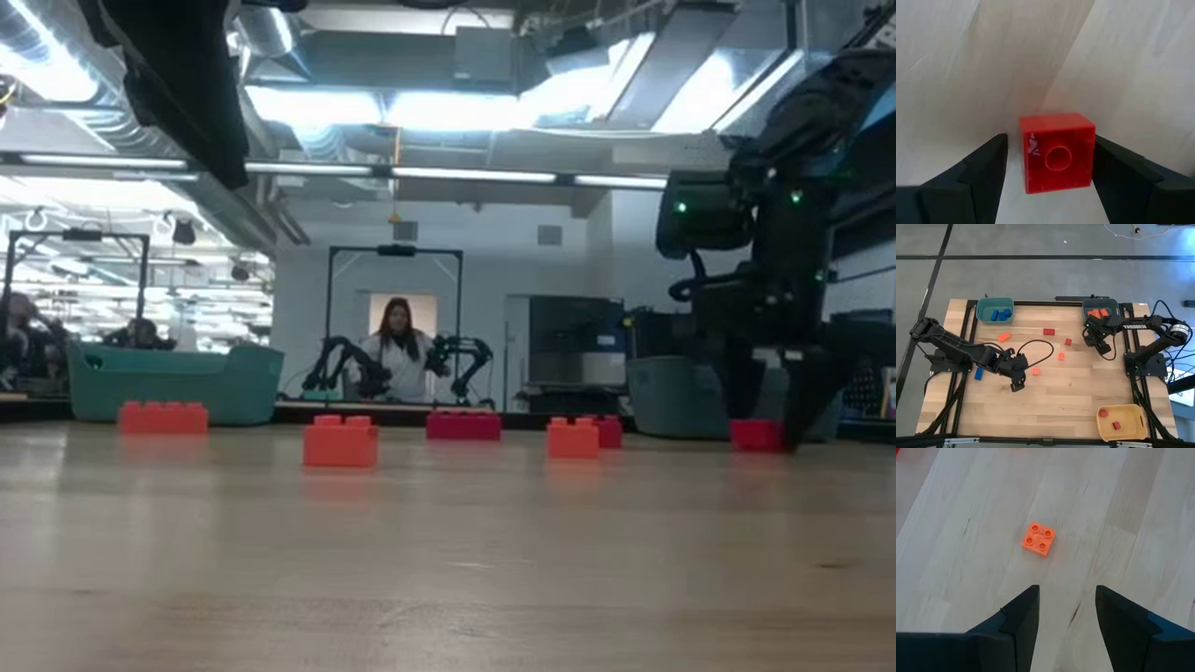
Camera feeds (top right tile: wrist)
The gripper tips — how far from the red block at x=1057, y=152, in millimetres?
17 mm
